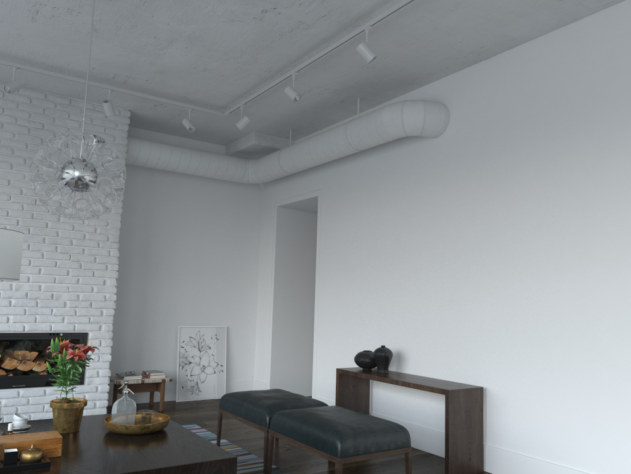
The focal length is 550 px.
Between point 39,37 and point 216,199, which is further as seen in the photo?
point 216,199

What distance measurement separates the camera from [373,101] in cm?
547

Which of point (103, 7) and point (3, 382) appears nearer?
point (103, 7)

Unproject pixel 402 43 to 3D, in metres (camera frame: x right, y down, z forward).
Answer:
(0.67, -1.50, 4.24)

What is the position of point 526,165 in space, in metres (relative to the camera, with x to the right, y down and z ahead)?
(1.57, -0.53, 4.06)

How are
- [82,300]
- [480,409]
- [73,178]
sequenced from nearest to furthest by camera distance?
[73,178], [480,409], [82,300]

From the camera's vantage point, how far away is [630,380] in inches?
131

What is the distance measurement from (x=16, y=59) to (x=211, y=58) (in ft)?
5.66

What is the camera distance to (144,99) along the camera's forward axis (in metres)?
5.61

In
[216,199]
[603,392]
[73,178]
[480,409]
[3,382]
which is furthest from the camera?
[216,199]

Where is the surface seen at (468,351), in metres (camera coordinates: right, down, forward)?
(1.22, 0.91, 4.34)

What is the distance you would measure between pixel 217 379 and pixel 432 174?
3.78 m

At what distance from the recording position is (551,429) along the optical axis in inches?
146

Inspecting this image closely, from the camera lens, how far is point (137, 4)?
12.4 ft

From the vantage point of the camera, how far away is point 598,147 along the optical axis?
11.9 feet

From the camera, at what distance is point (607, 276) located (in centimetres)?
349

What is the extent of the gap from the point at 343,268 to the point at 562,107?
2724 mm

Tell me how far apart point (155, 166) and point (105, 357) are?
85.1 inches

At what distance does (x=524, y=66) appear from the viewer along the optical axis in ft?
13.6

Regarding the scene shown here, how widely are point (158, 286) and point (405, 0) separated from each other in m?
4.44

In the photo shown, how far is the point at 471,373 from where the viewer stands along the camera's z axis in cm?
430

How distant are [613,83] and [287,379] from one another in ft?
16.4

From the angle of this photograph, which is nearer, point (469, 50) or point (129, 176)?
point (469, 50)
